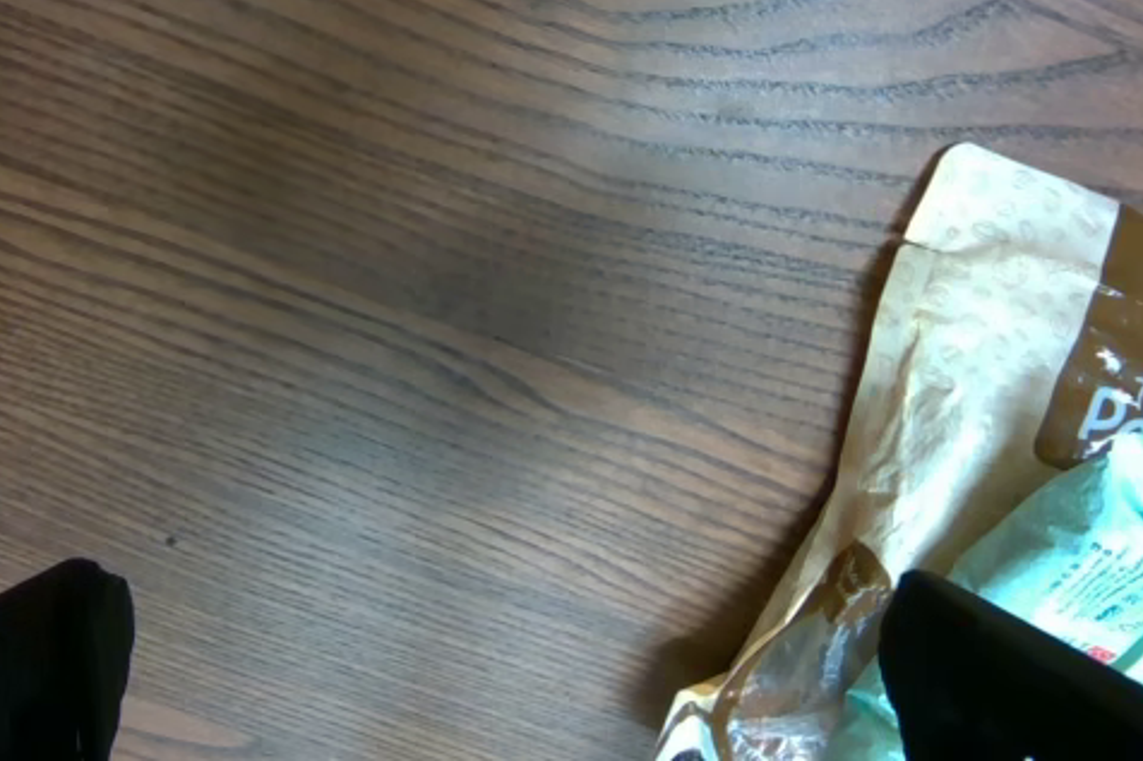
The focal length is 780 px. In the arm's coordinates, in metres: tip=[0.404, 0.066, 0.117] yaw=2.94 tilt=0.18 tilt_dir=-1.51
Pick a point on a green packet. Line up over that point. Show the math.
Green packet: pixel (1103, 560)
Where the gripper would land: (513, 328)
Error right in the image ≈ 0.123 m
Error up in the image ≈ -0.030 m
Image right, in the arm's axes = (cos(yaw), sin(yaw)) = (cos(2.94), sin(2.94)) = (-0.980, 0.200)
Image up, in the arm's axes = (-sin(yaw), cos(yaw)) = (-0.200, -0.980)
Move = error right * image right + error up * image up = 0.123 * (-0.980, 0.200) + (-0.030) * (-0.200, -0.980) = (-0.115, 0.054) m
New position = tip + move = (0.404, 0.066) + (-0.115, 0.054) = (0.289, 0.120) m
Distance to move = sqrt((-0.115)^2 + 0.054^2) = 0.127 m
Lined up already (within 0.02 m)? 0.127 >= 0.02, so no
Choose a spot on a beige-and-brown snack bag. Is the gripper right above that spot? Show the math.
Beige-and-brown snack bag: pixel (1064, 332)
Where the gripper would land: (513, 328)
Error right in the image ≈ 0.136 m
Error up in the image ≈ 0.006 m
Image right, in the arm's axes = (cos(yaw), sin(yaw)) = (cos(2.94), sin(2.94)) = (-0.980, 0.200)
Image up, in the arm's axes = (-sin(yaw), cos(yaw)) = (-0.200, -0.980)
Move = error right * image right + error up * image up = 0.136 * (-0.980, 0.200) + 0.006 * (-0.200, -0.980) = (-0.134, 0.021) m
New position = tip + move = (0.404, 0.066) + (-0.134, 0.021) = (0.270, 0.087) m
Distance to move = sqrt((-0.134)^2 + 0.021^2) = 0.136 m
Lined up (within 0.02 m)? 0.136 >= 0.02, so no
